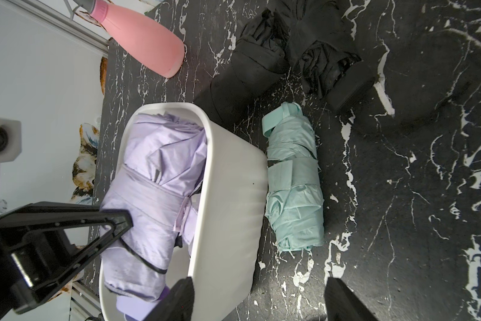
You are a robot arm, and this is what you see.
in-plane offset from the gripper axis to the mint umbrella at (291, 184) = 3.3 cm right; 2.1 cm down.
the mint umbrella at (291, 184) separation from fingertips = 13.5 cm.
